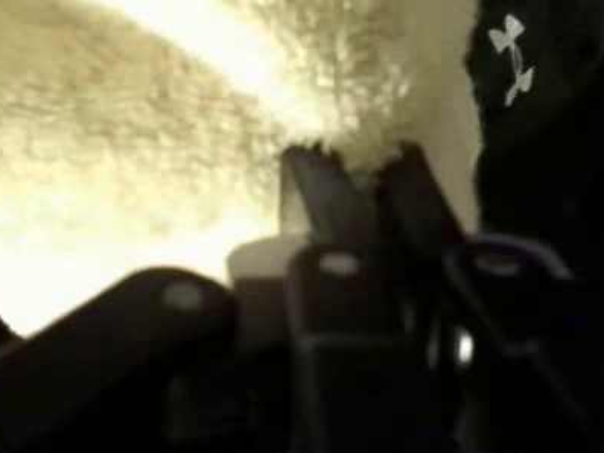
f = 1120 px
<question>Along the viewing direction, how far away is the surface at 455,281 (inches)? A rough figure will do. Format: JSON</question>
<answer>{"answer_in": 5}</answer>
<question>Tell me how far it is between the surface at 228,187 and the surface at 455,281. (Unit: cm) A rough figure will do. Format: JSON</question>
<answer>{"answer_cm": 4}</answer>
